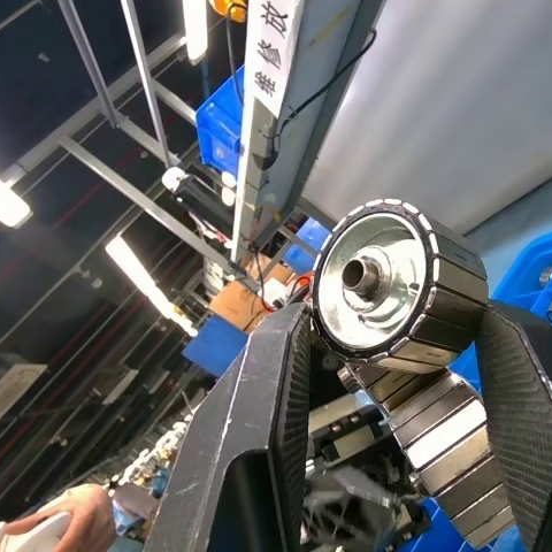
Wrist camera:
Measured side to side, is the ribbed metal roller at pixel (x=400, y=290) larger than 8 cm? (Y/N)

N

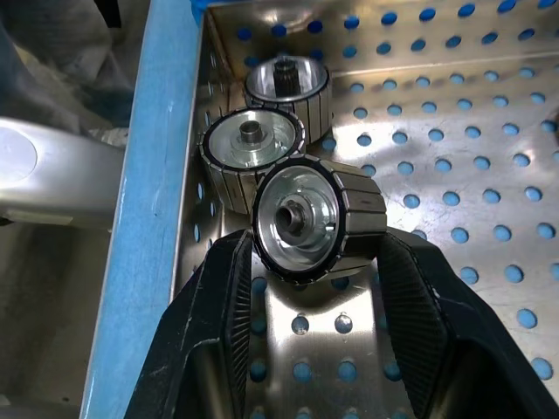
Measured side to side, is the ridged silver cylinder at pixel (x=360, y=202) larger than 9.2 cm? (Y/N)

N

